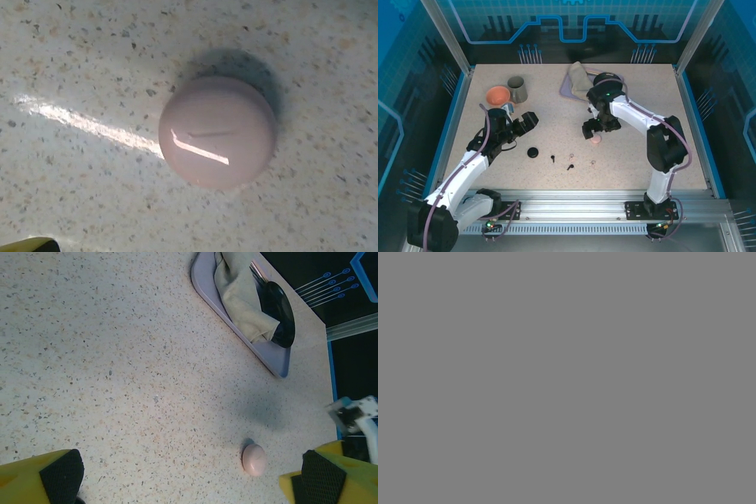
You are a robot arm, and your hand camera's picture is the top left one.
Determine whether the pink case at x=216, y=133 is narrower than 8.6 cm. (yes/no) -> yes
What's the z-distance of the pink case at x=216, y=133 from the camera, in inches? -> 5.2 in
